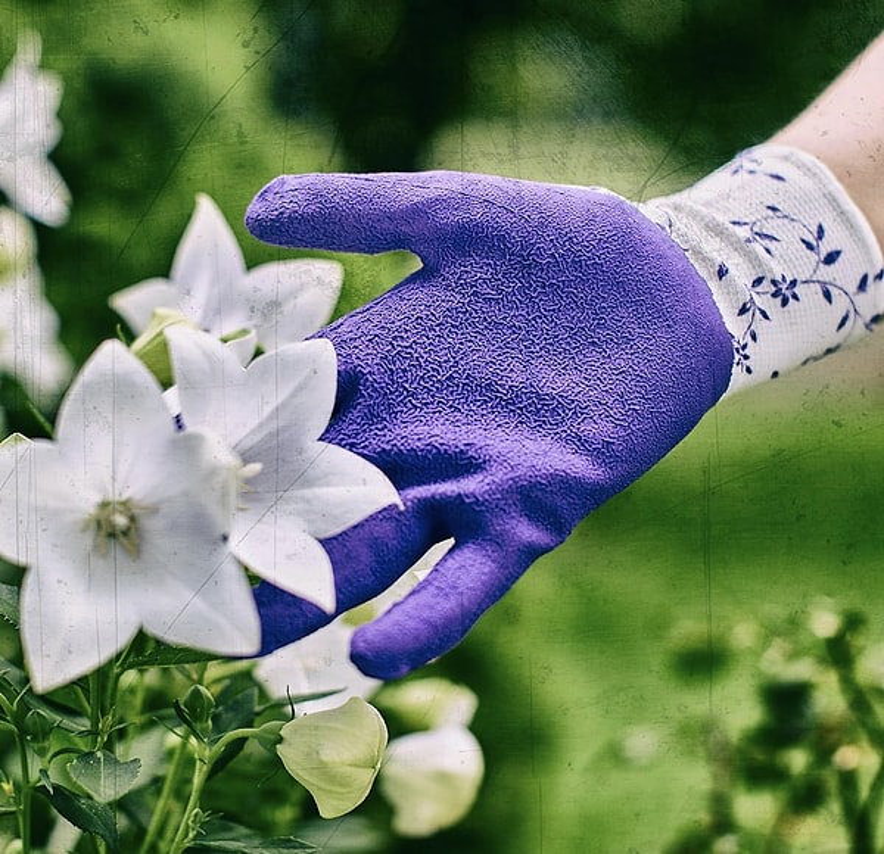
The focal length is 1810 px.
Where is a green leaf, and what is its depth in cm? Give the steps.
Location: (170, 657)
Endpoints: (124, 661), (217, 654)
Apparent size = √((217 − 124)² + (661 − 654)²) = 93 px
Physical size ≈ 2.6 cm
Depth = focal length × physical size / apparent size = 1810 × 2.6 / 93 = 50.6 cm
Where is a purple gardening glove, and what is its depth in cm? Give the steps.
Location: (489, 380)
Endpoints: (374, 672), (569, 190)
Apparent size = √((569 − 374)² + (672 − 190)²) = 520 px
Physical size ≈ 15.9 cm
Depth = focal length × physical size / apparent size = 1810 × 15.9 / 520 = 55.3 cm
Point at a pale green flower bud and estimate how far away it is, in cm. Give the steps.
Location: (335, 754)
Endpoints: (320, 814), (357, 697)
Apparent size = √((357 − 320)² + (814 − 697)²) = 123 px
Physical size ≈ 3.5 cm
Depth = focal length × physical size / apparent size = 1810 × 3.5 / 123 = 51.5 cm
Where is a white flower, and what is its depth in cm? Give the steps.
Location: (279, 455)
Endpoints: (208, 334), (332, 608)
Apparent size = √((332 − 208)² + (608 − 334)²) = 301 px
Physical size ≈ 8.2 cm
Depth = focal length × physical size / apparent size = 1810 × 8.2 / 301 = 49.3 cm
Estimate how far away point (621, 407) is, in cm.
56.2
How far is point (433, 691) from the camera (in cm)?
70.8
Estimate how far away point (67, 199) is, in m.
0.67
